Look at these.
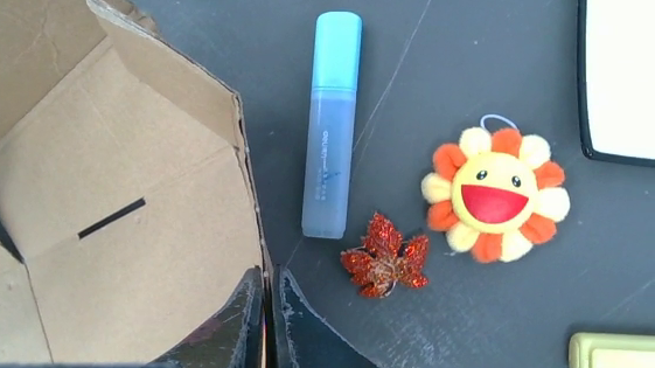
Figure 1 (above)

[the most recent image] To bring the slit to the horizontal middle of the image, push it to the right.
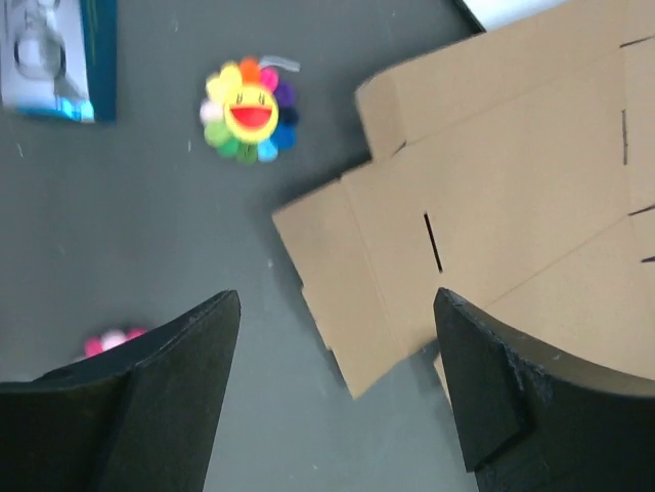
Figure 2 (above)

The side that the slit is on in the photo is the right.
